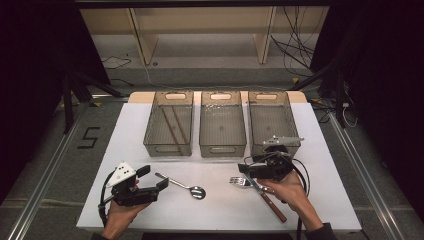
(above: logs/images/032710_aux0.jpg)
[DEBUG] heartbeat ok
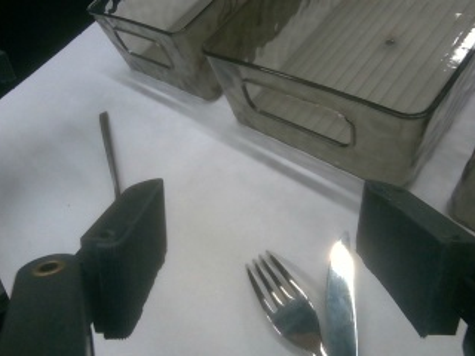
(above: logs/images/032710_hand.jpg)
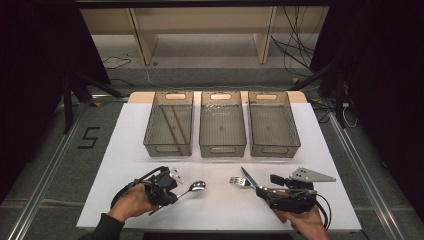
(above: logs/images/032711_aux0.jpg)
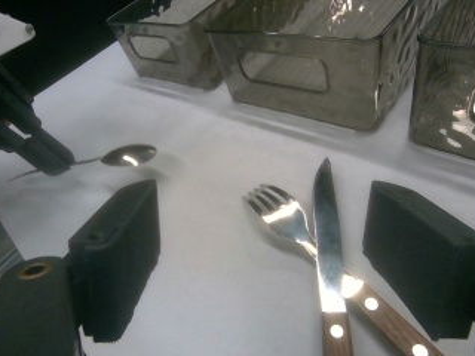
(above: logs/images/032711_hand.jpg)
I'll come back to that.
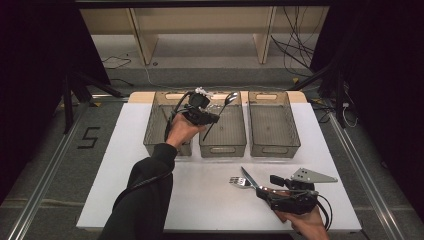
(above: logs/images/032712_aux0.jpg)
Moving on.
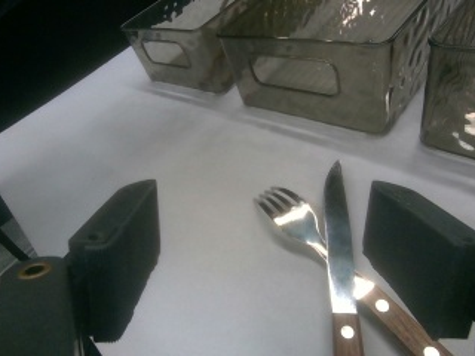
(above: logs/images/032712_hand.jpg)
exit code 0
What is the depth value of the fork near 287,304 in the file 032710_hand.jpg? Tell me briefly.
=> 18.2 centimetres or so.
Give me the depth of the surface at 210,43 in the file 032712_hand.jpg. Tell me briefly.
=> I'd estimate 32.3 centimetres.
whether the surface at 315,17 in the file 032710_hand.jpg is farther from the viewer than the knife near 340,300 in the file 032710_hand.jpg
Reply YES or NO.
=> YES
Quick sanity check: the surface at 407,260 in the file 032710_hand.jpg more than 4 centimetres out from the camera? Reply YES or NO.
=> YES
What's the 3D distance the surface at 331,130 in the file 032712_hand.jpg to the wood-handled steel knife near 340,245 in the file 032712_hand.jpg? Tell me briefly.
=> Straight line: 11.5 centimetres.
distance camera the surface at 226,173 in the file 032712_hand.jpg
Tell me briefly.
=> I'd estimate 27.4 centimetres.
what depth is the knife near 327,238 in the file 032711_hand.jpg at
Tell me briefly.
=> Maybe 18.9 centimetres.
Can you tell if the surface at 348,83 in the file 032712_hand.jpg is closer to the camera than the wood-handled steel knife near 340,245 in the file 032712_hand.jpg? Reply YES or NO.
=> NO
